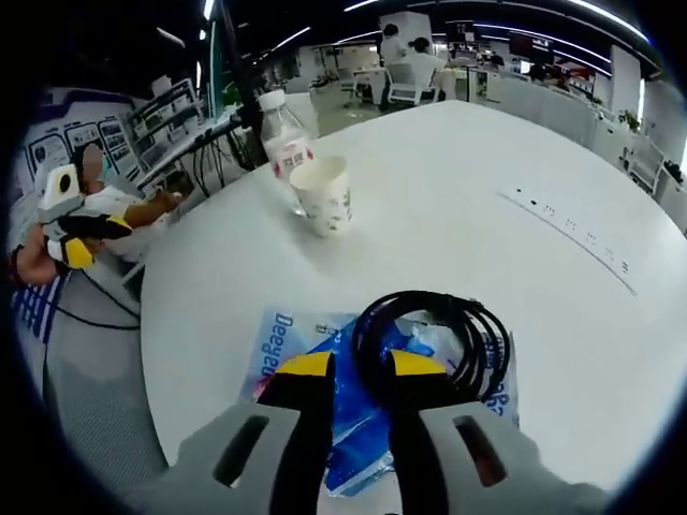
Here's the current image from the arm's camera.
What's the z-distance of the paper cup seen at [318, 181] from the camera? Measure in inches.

8.8 in

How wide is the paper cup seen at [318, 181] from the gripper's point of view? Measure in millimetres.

52 mm

